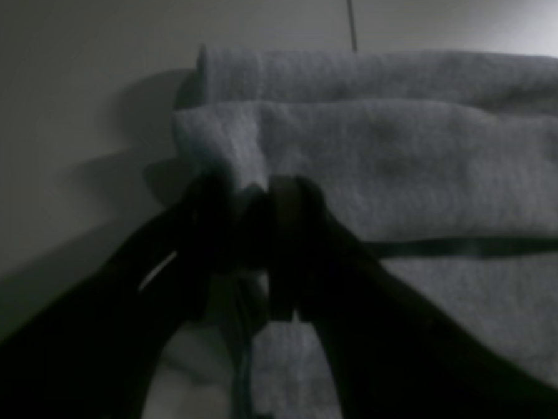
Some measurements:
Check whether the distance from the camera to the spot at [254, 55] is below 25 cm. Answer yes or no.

Yes

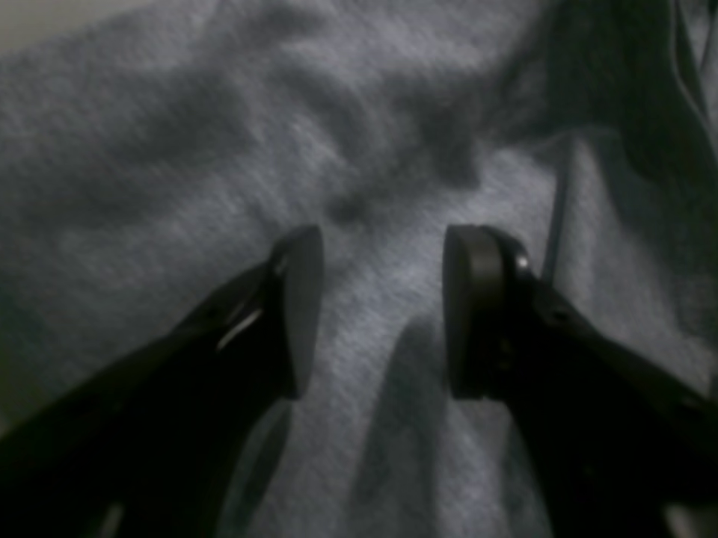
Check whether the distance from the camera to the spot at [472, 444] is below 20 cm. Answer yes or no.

Yes

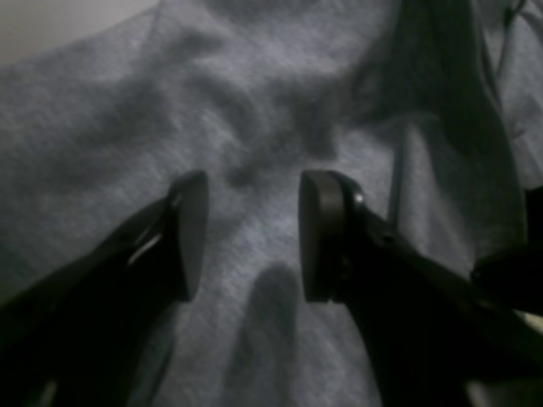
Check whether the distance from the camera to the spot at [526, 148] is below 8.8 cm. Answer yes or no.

No

